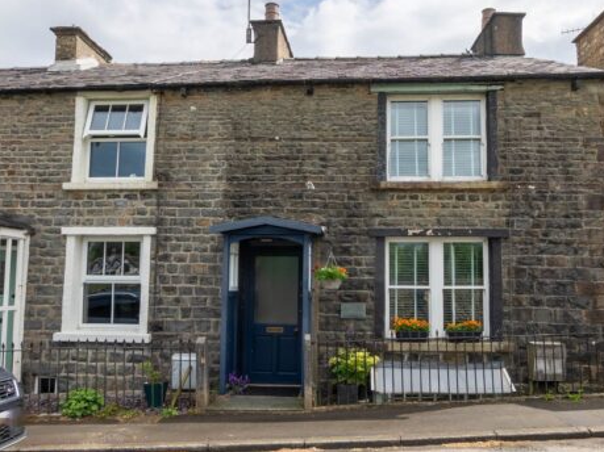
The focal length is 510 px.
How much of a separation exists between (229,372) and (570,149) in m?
7.07

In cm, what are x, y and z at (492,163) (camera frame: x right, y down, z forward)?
(340, -111, 890)

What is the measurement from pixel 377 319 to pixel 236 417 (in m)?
2.83

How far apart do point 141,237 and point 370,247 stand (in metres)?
4.15

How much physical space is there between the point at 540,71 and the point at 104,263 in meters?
8.63

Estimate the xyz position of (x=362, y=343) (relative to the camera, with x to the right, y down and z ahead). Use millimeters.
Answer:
(1028, 1983, 8429)

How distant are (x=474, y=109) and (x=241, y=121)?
427 cm

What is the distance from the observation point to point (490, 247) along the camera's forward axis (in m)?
8.73

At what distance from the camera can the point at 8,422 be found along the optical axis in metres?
5.06

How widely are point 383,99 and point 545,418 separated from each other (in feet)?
19.3

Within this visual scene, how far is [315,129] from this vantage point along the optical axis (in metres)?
9.32

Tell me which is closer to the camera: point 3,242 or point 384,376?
point 384,376

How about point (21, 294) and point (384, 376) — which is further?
point (21, 294)

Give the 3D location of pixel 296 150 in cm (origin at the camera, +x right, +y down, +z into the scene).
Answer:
(-8, -136, 929)

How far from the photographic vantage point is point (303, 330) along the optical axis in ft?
26.9

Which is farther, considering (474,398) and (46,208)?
(46,208)

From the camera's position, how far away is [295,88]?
374 inches

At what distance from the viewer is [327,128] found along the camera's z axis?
929cm

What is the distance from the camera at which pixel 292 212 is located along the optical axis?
9096 millimetres

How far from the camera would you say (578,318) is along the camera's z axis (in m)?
8.24

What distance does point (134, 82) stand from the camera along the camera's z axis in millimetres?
10047
